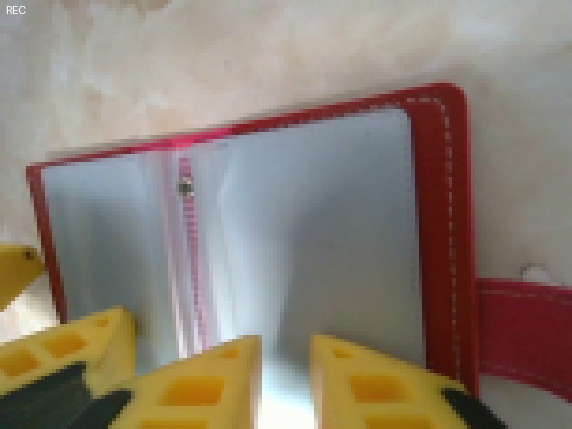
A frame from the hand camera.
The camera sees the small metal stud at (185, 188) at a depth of 0.109 m.
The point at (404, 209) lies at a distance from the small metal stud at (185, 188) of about 0.066 m.
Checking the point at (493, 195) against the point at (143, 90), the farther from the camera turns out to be the point at (143, 90).
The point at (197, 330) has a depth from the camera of 0.116 m.
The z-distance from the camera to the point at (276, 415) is 0.109 m.
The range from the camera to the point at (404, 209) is 0.078 m.
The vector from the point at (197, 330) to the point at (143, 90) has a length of 0.082 m.
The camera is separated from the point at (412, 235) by 0.078 m.
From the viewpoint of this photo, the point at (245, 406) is 0.069 m away.
